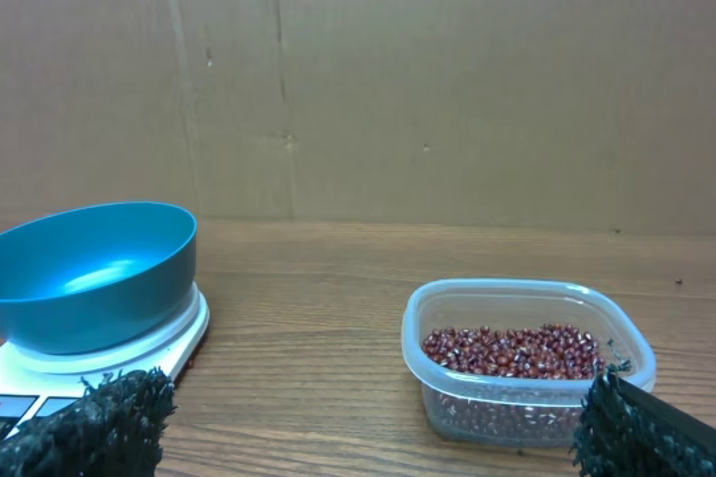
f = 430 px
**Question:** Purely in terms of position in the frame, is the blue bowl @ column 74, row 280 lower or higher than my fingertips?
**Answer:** higher

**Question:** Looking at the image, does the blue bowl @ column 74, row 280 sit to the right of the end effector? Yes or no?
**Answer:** no

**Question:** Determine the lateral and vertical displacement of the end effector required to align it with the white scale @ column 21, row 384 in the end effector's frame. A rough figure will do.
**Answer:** left: 26 centimetres, down: 16 centimetres

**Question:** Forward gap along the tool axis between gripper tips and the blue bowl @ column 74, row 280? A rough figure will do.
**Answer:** 27 centimetres

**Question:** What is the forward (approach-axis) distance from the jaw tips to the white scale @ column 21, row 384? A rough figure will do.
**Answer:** 17 centimetres

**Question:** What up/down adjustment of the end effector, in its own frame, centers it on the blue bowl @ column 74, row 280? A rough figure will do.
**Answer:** down: 13 centimetres

